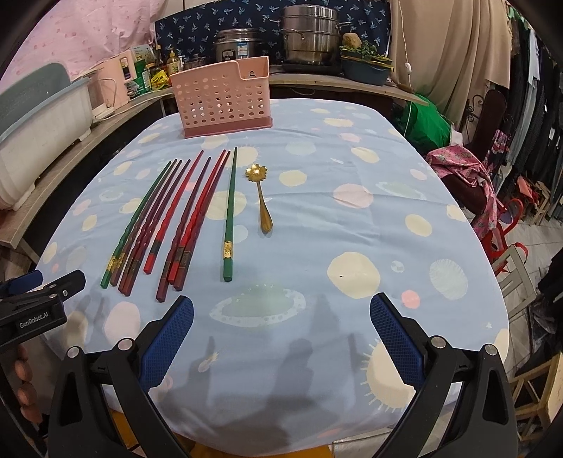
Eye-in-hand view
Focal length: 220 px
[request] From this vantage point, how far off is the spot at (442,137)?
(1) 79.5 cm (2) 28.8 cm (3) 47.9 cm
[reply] 1
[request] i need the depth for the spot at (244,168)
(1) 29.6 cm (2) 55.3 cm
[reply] 1
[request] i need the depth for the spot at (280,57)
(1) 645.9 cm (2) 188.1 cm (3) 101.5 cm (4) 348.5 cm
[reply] 3
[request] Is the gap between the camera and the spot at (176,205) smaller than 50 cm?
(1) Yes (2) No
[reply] 1
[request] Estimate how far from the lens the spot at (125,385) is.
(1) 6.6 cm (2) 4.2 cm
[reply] 2
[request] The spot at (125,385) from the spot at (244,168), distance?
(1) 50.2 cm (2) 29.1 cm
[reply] 2
